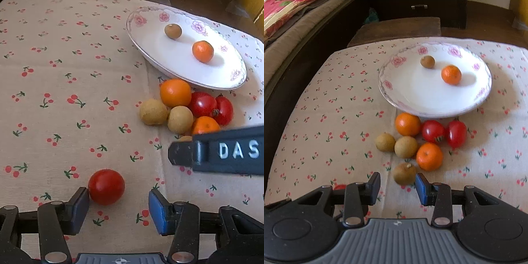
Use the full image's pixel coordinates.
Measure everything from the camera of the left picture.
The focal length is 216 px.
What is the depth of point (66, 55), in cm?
23.7
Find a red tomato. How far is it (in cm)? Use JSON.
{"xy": [106, 187], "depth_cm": 15.5}
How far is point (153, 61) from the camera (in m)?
0.22
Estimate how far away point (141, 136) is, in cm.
21.0
